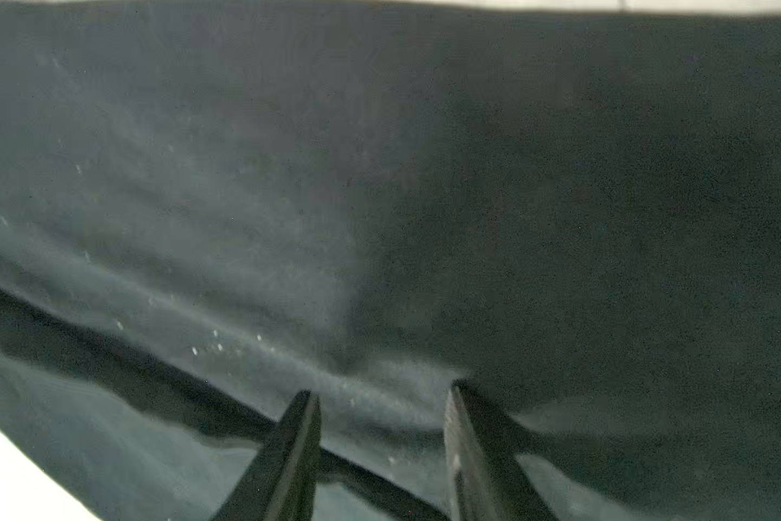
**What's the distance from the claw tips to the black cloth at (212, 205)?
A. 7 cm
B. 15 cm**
A

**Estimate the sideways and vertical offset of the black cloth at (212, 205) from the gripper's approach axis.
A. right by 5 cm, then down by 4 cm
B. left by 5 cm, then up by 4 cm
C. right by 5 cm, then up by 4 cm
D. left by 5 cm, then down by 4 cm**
B

